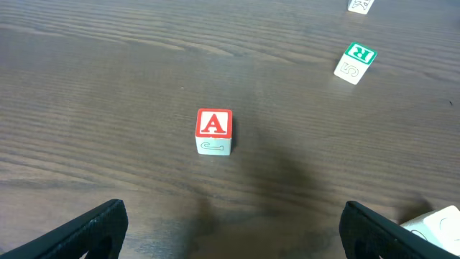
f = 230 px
**Question:** If every pixel's x is replaced by image width minus x, does the block near 213,132 then sit to the left or right of the cube near 435,226?
**Answer:** right

**Question:** To drag a cursor across this photo from the cube near 435,226 to the block near 213,132, which way would you move the mouse, left or right?
**Answer:** left

